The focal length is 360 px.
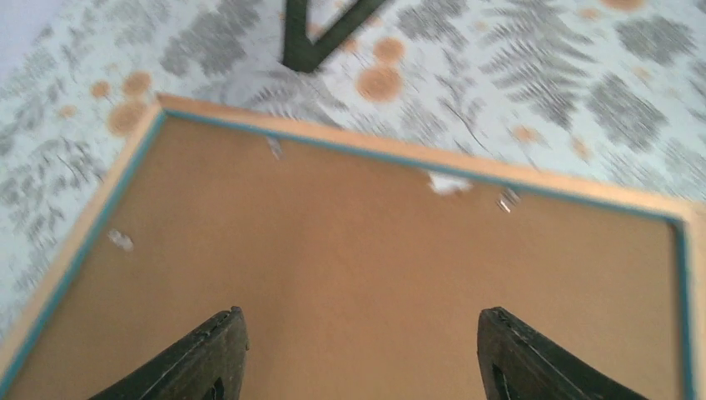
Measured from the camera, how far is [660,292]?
0.752ft

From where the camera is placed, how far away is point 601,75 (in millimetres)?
310

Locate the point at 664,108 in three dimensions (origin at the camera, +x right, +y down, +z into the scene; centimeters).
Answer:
(25.4, -7.4, 29.2)

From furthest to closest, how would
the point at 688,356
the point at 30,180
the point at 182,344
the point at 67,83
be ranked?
the point at 67,83, the point at 30,180, the point at 688,356, the point at 182,344

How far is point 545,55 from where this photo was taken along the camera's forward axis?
12.76 inches

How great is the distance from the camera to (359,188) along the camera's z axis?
276mm

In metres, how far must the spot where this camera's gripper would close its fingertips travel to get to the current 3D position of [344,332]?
0.15

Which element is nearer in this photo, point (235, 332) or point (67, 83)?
point (235, 332)

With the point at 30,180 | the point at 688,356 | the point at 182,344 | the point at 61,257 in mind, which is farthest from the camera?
the point at 30,180

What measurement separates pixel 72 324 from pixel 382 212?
23.7 cm

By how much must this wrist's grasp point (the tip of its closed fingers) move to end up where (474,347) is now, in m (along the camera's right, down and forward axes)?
(0.074, 0.059, 0.131)

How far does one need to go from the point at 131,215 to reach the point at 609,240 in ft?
1.17

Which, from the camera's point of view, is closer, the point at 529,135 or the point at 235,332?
the point at 235,332

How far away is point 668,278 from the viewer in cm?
23.2

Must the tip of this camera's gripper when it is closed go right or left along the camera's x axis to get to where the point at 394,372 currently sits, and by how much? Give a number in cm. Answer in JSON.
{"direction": "right", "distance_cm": 2.3}

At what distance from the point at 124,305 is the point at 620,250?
34.9 cm

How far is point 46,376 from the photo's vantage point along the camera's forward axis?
9.60 inches

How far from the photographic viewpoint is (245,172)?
292mm

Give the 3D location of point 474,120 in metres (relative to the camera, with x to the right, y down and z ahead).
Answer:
(0.102, -0.066, 0.303)

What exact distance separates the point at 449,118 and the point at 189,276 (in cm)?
24.0

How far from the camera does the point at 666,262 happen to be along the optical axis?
0.24 m

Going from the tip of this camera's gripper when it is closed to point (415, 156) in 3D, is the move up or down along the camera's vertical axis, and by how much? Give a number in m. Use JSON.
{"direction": "up", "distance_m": 0.067}

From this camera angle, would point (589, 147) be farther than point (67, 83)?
No

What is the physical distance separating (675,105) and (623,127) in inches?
1.92

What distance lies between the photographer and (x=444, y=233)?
0.26 meters

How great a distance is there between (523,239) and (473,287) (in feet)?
0.16

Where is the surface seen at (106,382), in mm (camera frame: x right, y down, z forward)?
(-165, 122, 238)
